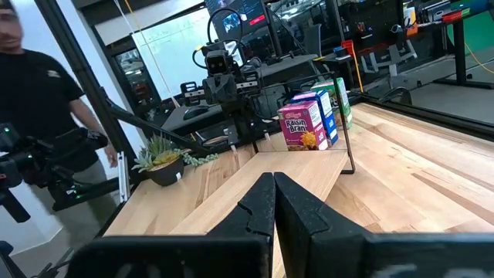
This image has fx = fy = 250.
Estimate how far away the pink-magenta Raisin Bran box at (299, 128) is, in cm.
51.2
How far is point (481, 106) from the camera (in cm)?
249.8
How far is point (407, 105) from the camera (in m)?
0.620
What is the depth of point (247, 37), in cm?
129.7
